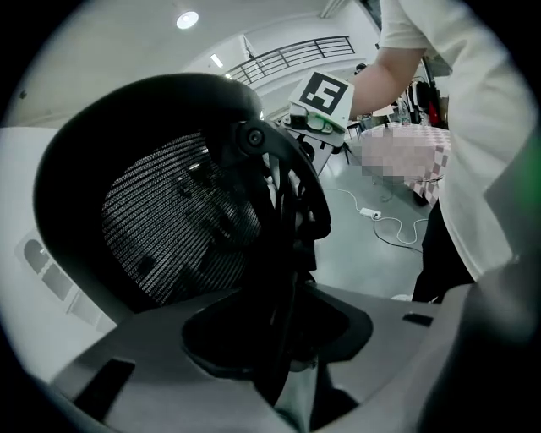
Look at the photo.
**How far off is the spot at (x=368, y=255) from whoever took this picture? Use m. No need to be exact.**
0.9

**Give me the depth of the spot at (x=336, y=207). Use m. No need to be exact.**
1.6

**Tell me by how much the spot at (x=370, y=194) is farther from the camera than the spot at (x=368, y=215). Use m. No need to be exact.**
0.2

**distance from the spot at (x=347, y=239) to the spot at (x=370, y=194)? Use m. No need to be exact.**
0.8

**What's the distance from my viewpoint to the spot at (x=362, y=226)? Use m. No need to be exact.**
1.2

**Depth estimate for the spot at (x=348, y=131), please. Use m. No need to be exact.**
3.5

